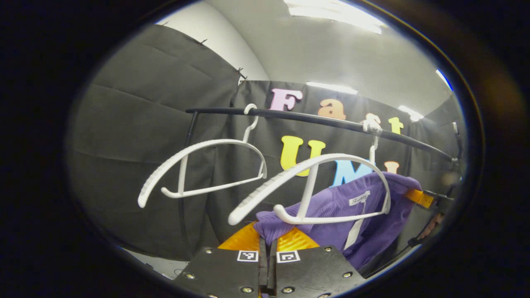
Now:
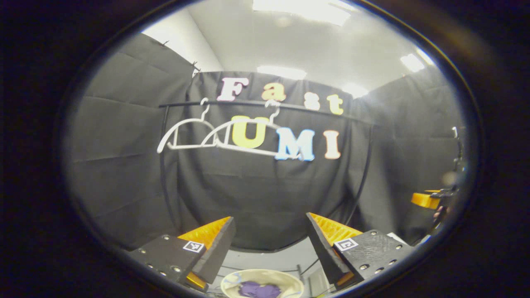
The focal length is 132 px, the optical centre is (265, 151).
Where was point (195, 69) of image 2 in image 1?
[241, 77]
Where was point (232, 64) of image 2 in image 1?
[281, 76]
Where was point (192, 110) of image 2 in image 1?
[236, 121]
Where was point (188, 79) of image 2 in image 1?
[233, 87]
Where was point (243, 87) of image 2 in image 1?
[296, 101]
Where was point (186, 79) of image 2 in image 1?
[231, 86]
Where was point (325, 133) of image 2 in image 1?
[386, 164]
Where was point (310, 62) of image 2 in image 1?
[360, 79]
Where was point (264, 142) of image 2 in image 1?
[318, 171]
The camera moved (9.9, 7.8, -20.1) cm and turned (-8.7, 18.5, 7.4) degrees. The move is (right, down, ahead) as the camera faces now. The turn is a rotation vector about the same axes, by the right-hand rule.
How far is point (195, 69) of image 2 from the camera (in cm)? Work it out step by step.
In image 1: (241, 77)
Lens distortion: too large to triangulate
Depth by eye ~ 118.7 cm
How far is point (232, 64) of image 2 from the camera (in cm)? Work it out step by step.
In image 1: (281, 76)
Lens distortion: too large to triangulate
Depth by eye ~ 268.6 cm
